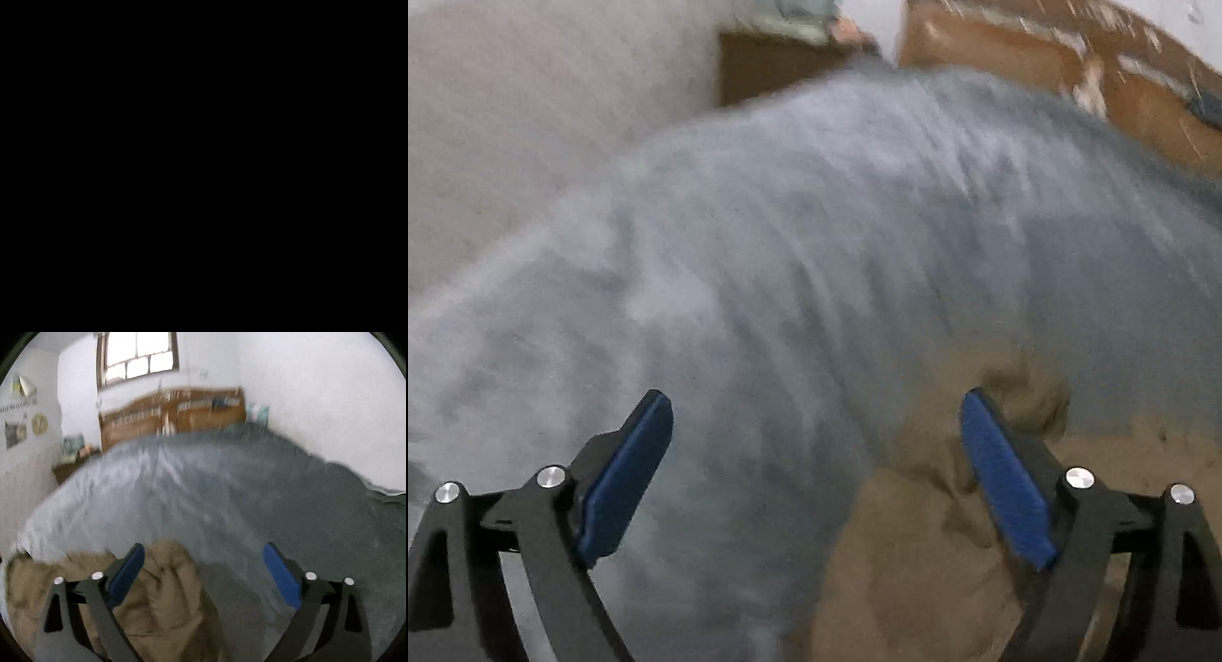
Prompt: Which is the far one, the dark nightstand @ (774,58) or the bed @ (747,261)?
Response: The dark nightstand

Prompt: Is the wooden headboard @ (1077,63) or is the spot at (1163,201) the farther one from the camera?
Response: The wooden headboard @ (1077,63)

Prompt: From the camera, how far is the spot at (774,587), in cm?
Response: 18.6 centimetres

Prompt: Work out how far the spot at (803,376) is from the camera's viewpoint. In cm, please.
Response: 27.8 centimetres

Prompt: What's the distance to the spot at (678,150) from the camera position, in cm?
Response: 50.3 centimetres

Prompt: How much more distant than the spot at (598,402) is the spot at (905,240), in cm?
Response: 14.6 centimetres

